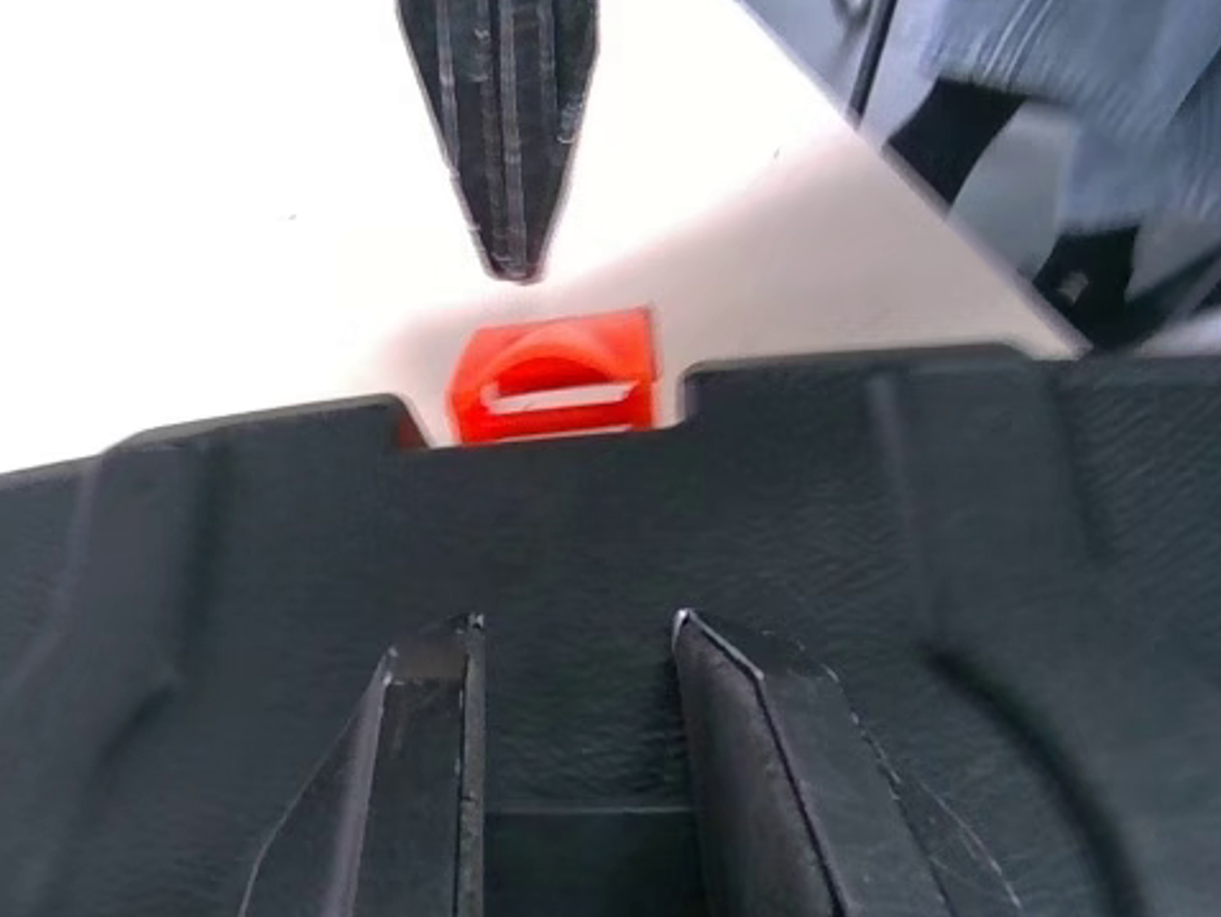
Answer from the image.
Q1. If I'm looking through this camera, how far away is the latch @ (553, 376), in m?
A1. 0.130 m

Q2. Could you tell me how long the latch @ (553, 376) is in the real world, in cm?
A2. 2.8 cm

